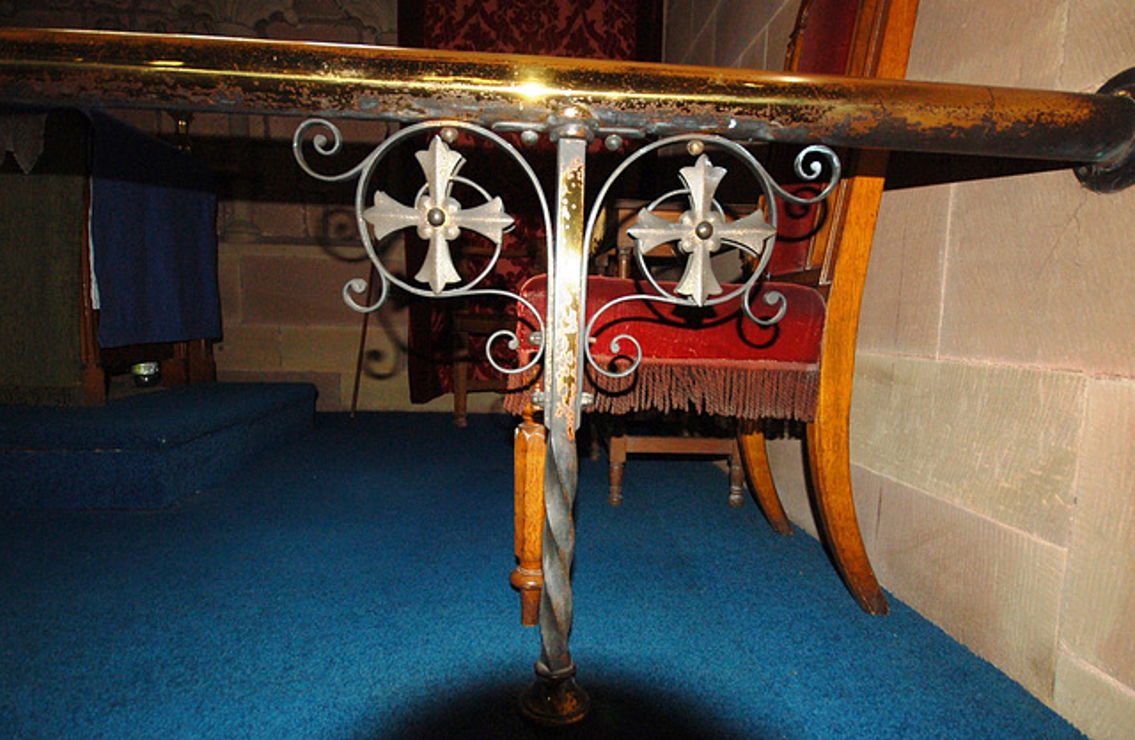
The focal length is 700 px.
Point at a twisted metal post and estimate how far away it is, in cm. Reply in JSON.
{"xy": [563, 432], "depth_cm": 80.8}
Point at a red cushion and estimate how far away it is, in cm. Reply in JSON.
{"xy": [696, 354], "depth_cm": 108.3}
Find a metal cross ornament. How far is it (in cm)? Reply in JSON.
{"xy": [438, 215], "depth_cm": 79.7}
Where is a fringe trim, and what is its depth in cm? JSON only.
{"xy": [697, 389], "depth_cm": 107.9}
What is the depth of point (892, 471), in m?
1.22
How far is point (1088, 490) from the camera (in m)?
0.87
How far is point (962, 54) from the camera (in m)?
1.10
